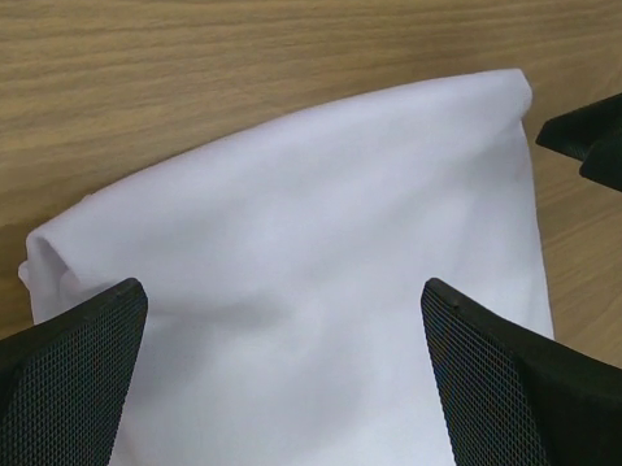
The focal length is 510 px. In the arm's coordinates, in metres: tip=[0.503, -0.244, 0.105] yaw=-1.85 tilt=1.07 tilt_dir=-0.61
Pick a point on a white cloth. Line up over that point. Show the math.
White cloth: pixel (282, 244)
Where the gripper would land: (235, 287)
Gap right in the picture ~ 0.019 m
Gap up in the picture ~ 0.016 m
Picture right, in the arm's axes = (cos(yaw), sin(yaw)) = (cos(-1.85), sin(-1.85)) = (-0.276, -0.961)
Picture up, in the arm's axes = (-sin(yaw), cos(yaw)) = (0.961, -0.276)
Move = gap right * picture right + gap up * picture up = 0.019 * (-0.276, -0.961) + 0.016 * (0.961, -0.276) = (0.010, -0.023) m
New position = tip + move = (0.503, -0.244) + (0.010, -0.023) = (0.513, -0.267) m
Length of the move = sqrt(0.010**2 + (-0.023)**2) = 0.025 m
Lined up before moving (within 0.02 m)? 0.025 >= 0.02, so no
